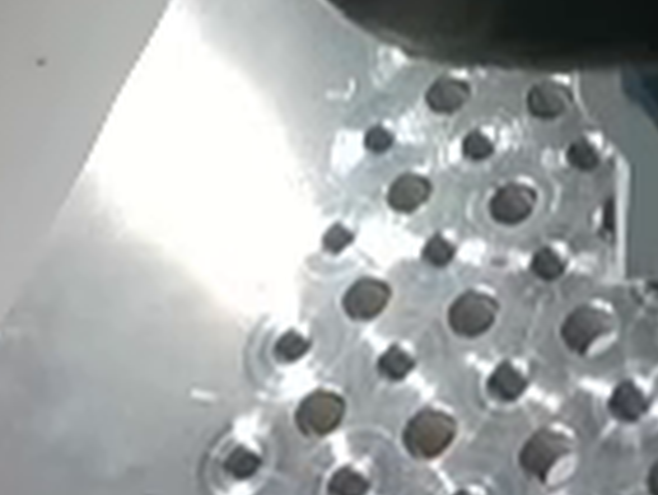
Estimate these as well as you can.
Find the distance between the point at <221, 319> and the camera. 24.5 centimeters
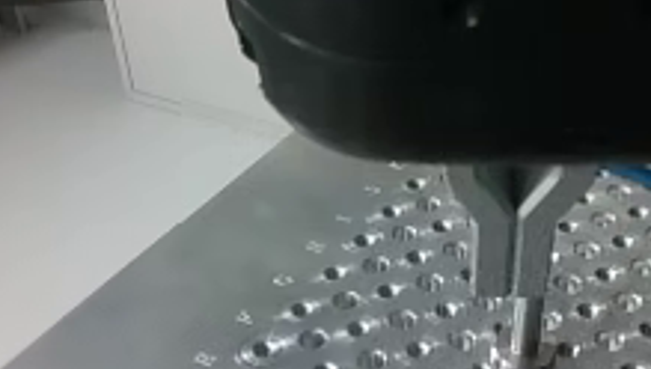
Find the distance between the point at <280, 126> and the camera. 166.6 centimeters
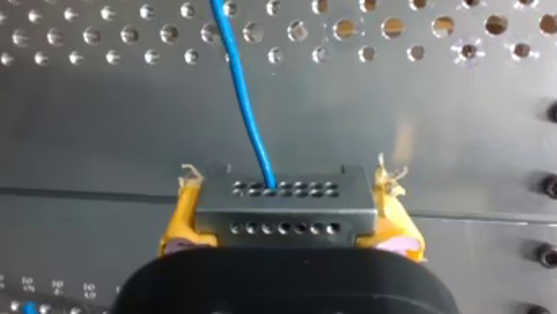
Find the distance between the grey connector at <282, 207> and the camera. 11.5 centimeters
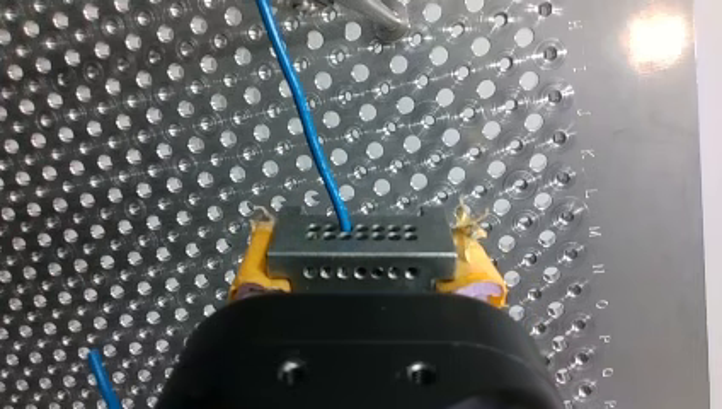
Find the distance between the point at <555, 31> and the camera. 24.1 centimeters
